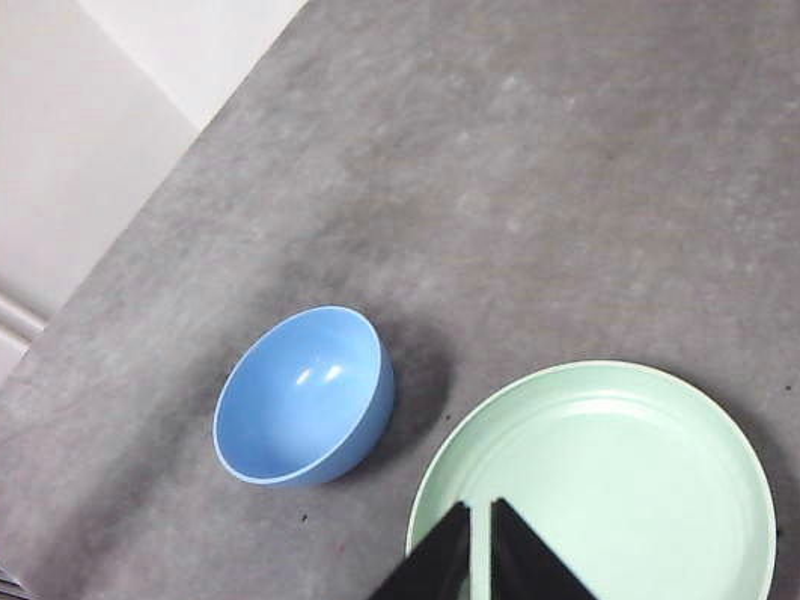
Where the green plate at column 624, row 466 currently is, that's where the blue bowl at column 303, row 410 should go; what's the move in the camera's left/right, up/down and forward/back directions? (Unit: cm) A rough figure will do. Positive means right and up and forward. Format: JSON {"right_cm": 21, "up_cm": -2, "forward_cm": -12}
Would a 27cm gap between the fingers be too small for the blue bowl at column 303, row 410? Format: JSON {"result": false}
